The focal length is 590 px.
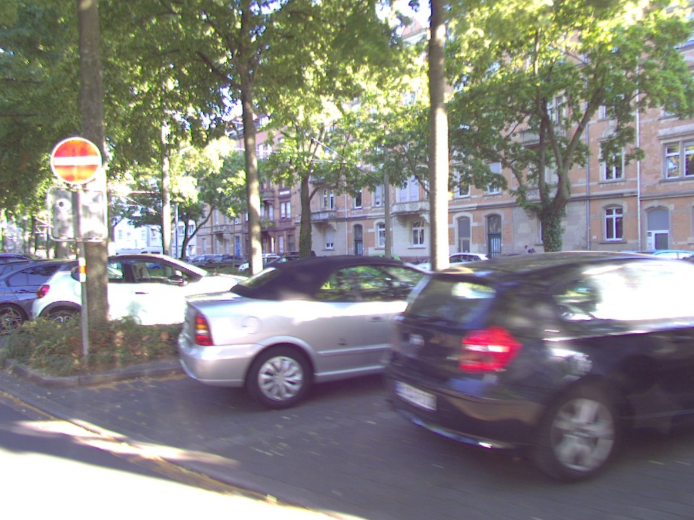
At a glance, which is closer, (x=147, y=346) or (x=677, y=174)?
(x=147, y=346)

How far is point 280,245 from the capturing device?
65.9 m

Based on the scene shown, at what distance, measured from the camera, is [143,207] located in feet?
198

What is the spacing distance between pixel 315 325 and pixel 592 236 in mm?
34735

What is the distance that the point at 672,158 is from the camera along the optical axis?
33224 mm

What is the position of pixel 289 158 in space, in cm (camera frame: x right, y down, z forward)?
(-303, -532, 3162)

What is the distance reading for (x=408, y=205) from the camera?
157ft

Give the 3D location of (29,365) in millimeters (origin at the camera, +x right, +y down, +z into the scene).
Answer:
(-4198, 1362, 7951)

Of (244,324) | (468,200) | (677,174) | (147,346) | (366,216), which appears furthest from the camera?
(366,216)

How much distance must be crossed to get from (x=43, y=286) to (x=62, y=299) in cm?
42

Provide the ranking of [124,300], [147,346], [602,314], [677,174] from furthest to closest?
[677,174] → [124,300] → [147,346] → [602,314]

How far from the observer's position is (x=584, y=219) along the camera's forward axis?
3680cm

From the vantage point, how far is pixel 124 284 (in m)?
10.2

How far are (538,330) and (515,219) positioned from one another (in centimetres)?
3750

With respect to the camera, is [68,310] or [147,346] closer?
[147,346]

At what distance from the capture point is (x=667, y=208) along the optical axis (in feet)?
108

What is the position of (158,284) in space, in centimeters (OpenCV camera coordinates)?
(-328, 41, 1039)

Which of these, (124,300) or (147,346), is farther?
(124,300)

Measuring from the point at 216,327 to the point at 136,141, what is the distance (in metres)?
10.5

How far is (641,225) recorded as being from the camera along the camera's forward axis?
34079 millimetres

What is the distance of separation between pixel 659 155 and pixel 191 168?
115 ft

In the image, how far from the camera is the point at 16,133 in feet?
73.0

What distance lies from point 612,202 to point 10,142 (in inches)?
1247
